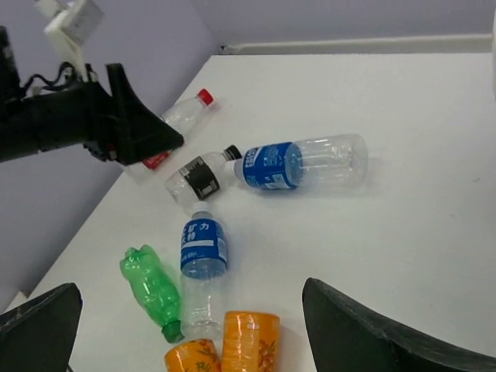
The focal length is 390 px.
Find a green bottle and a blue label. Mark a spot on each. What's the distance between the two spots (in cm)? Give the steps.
Green bottle: at (155, 292), depth: about 55.4 cm
Blue label: at (204, 236), depth: about 53.8 cm
Offset across the image: about 10.5 cm
Depth offset = 55.4 - 53.8 = 1.6 cm
Straight-line distance = sqrt(offset across the image^2 + depth offset^2) = sqrt(10.5^2 + 1.6^2) = 10.6 cm
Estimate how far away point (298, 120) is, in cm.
63.1
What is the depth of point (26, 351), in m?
0.104
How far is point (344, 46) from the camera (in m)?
0.671
